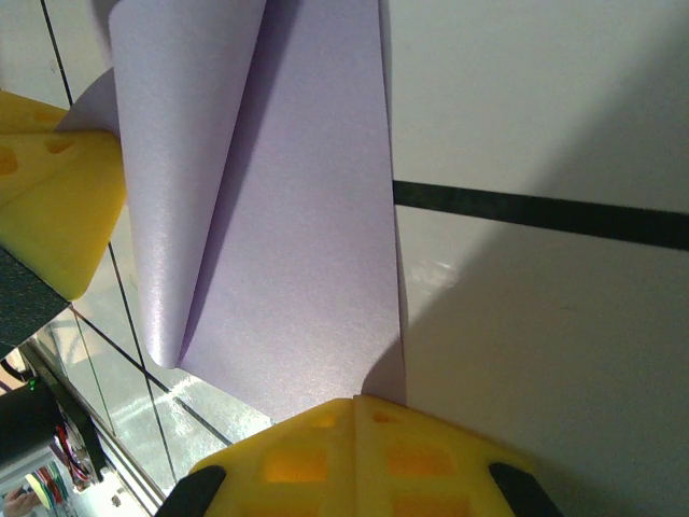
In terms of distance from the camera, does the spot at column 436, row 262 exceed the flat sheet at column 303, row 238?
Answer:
no
